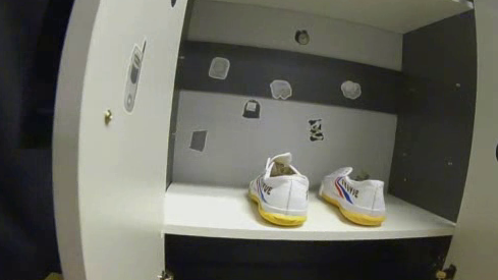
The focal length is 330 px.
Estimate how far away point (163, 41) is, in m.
0.283
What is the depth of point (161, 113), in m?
0.332
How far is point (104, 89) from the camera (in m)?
0.160
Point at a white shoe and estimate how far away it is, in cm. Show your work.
Position in the image: (280, 185)
Endpoints: (259, 209), (305, 177)
Size in pixels = √((305 - 259)² + (209 - 177)²) = 56 px
Actual size ≈ 8.2 cm
Depth = focal length · actual size / size in pixels = 330 · 8.2 / 56 = 48.3 cm
